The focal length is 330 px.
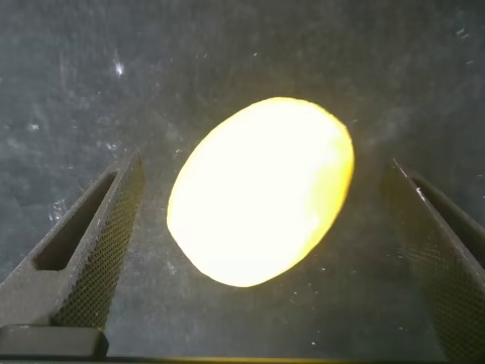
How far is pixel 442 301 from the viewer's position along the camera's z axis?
0.090 metres

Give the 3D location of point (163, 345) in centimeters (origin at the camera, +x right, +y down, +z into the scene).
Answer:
(-4.8, 10.0, 19.8)

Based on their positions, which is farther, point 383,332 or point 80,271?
point 383,332

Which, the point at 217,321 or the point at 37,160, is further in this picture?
the point at 217,321

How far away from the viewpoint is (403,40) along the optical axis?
0.465ft

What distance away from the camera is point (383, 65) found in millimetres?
145

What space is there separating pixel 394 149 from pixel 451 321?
90 mm

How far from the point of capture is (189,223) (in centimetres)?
12.4

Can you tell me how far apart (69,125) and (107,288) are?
0.095 meters

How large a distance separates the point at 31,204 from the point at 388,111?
18.4cm

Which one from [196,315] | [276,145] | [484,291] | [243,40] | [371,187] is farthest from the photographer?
[196,315]

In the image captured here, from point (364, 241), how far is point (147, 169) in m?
0.119

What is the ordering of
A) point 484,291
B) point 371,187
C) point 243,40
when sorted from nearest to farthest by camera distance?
point 484,291 < point 243,40 < point 371,187

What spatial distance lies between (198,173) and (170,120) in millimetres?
46

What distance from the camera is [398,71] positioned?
146 mm

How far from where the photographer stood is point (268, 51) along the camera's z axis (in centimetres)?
14.4

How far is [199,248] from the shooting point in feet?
0.416

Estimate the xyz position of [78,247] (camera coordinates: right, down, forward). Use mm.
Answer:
(-43, 17, 85)

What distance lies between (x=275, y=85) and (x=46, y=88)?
0.346 feet

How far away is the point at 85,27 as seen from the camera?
0.463 feet

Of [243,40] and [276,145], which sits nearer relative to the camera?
[276,145]

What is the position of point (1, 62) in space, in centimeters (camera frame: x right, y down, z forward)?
(-10.9, -5.4, 14.6)

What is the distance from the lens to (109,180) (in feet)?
0.364
